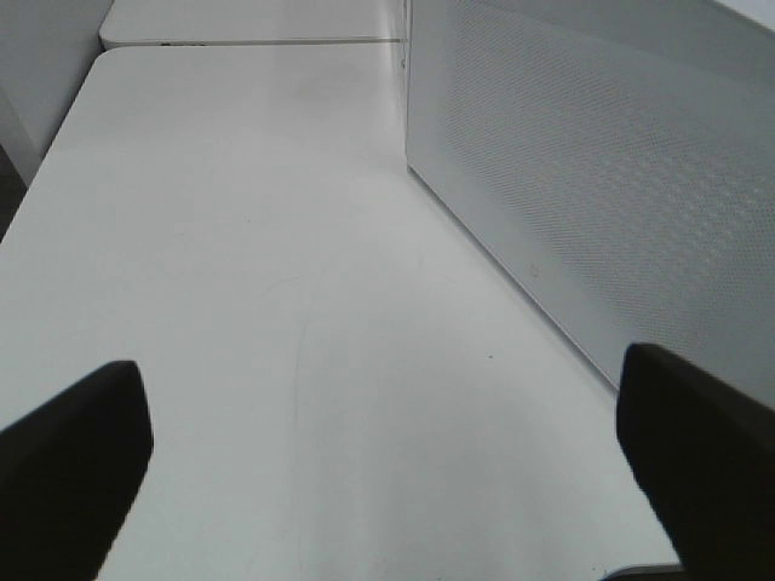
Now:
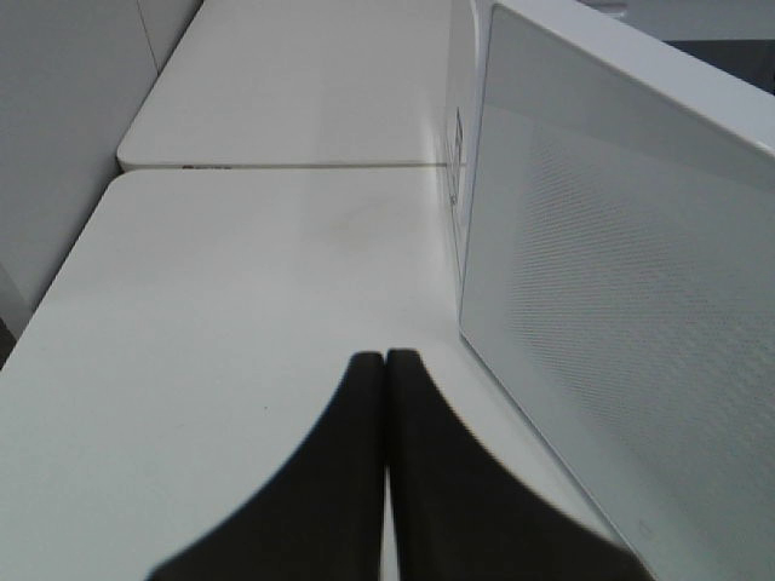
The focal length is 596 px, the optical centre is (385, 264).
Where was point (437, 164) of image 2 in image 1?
[392, 39]
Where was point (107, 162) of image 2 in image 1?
[91, 41]
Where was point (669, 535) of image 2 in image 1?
[550, 274]
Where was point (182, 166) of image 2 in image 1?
[160, 43]
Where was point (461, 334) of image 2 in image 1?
[408, 165]
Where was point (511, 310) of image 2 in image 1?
[442, 128]
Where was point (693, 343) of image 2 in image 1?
[556, 107]
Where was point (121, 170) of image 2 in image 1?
[104, 48]
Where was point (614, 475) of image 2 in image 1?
[515, 241]
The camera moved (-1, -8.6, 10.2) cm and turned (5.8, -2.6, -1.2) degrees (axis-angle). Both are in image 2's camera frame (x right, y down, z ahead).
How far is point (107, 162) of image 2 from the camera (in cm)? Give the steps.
Same point in image 1: (91, 41)
Lens distortion: small
With the camera's turn undone = (91, 41) rotated by (-5.8, 2.6, 1.2) degrees = (136, 106)
Parallax in y = 106 - 162 = -56 px
Pixels from centre = 106 - 264 = -158 px
Depth = (focal length × move down - pixels from centre × move ahead) / parallax = (596 × (-8.6) - (-158) × 10.2) / (-56) = (-5125.6 - (-1611.6)) / (-56) = -3514 / (-56) = 62.8 cm
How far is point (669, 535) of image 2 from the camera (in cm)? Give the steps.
Same point in image 1: (550, 274)
Lens distortion: small
With the camera's turn undone = (550, 274) rotated by (-5.8, 2.6, 1.2) degrees = (580, 339)
Parallax in y = 339 - 535 = -196 px
Pixels from centre = 339 - 264 = 75 px
Depth = (focal length × move down - pixels from centre × move ahead) / parallax = (596 × (-8.6) - 75 × 10.2) / (-196) = (-5125.6 - 765) / (-196) = -5890.6 / (-196) = 30.1 cm
